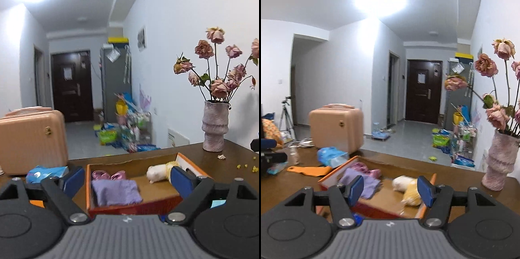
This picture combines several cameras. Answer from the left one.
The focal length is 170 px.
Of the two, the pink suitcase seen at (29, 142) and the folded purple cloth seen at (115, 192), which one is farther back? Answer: pink suitcase
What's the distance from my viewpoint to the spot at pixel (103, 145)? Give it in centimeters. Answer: 300.2
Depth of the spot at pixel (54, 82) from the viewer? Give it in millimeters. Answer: 4335
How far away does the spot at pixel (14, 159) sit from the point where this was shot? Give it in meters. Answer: 0.531
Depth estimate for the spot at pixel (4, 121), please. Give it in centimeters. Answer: 49.7
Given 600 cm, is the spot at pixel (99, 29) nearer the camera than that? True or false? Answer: True
